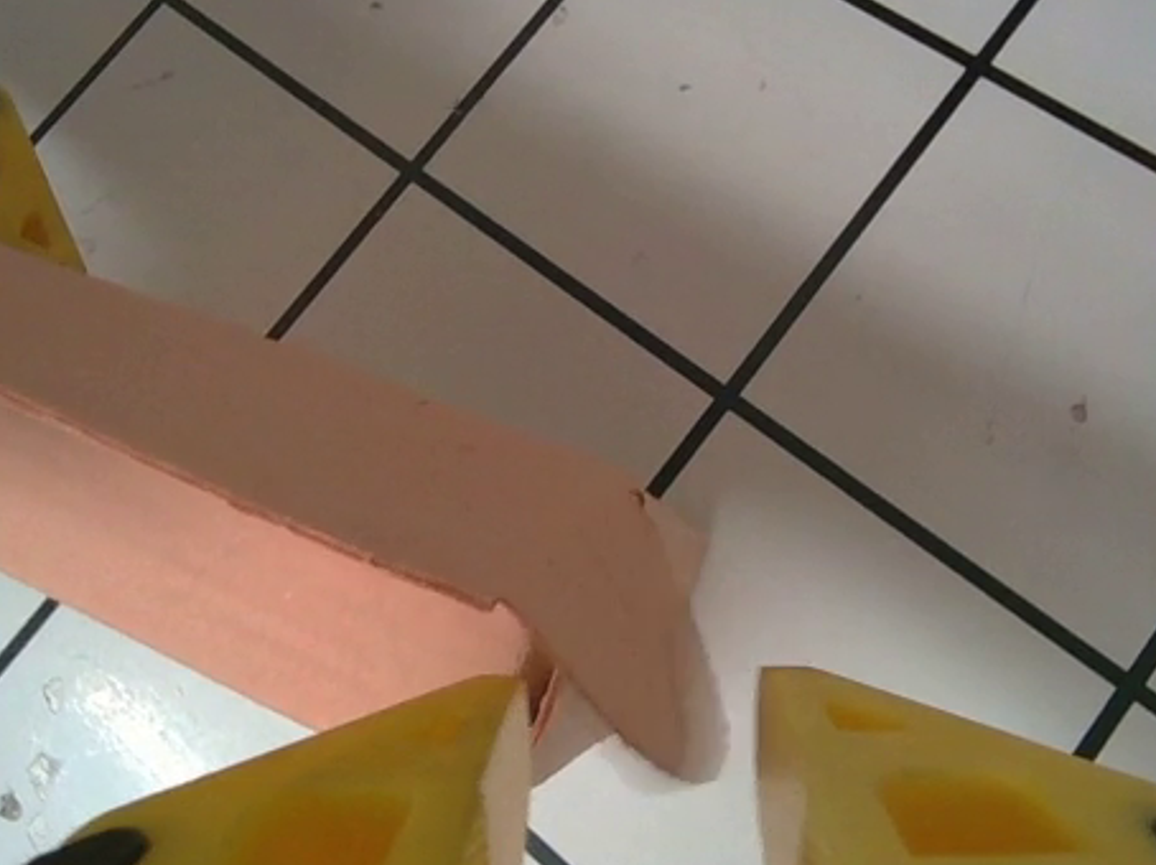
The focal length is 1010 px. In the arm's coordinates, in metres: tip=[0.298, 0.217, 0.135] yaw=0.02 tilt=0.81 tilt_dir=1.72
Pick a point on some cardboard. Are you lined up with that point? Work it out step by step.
Cardboard: pixel (67, 471)
Where the gripper would land if it went straight down: (721, 710)
Offset right in the picture ≈ -0.074 m
Offset up in the picture ≈ 0.030 m
Picture right, in the arm's axes = (cos(yaw), sin(yaw)) = (cos(0.02), sin(0.02)) = (1.000, 0.020)
Picture up, in the arm's axes = (-sin(yaw), cos(yaw)) = (-0.020, 1.000)
Move = offset right · picture right + offset up · picture up = -0.074 · (1.000, 0.020) + 0.030 · (-0.020, 1.000) = (-0.075, 0.029) m
New position = tip + move = (0.298, 0.217) + (-0.075, 0.029) = (0.223, 0.246) m
Distance to move = √((-0.075)² + 0.029²) = 0.080 m
Lined up (within 0.02 m)? 0.080 ≥ 0.02, so no
